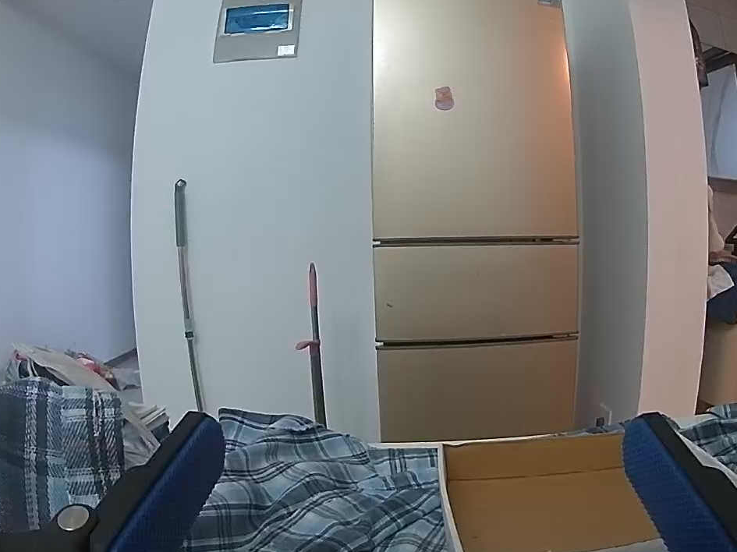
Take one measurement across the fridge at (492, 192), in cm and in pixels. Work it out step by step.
Real span ≈ 51.8 cm
Edge pixels: (373, 195), (576, 191)
Apparent span = sqrt((576 - 373)^2 + (195 - 191)^2) = 203 px
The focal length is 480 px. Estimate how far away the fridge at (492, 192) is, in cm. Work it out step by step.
Distance = focal length * real span / apparent span = 480 * 51.8 / 203 = 122.5 cm
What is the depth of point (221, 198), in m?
1.59
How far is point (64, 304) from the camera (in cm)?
254.2
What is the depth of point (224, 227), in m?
1.60
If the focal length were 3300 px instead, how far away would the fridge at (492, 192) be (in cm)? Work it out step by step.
Distance = focal length * real span / apparent span = 3300 * 51.8 / 203 = 842.1 cm
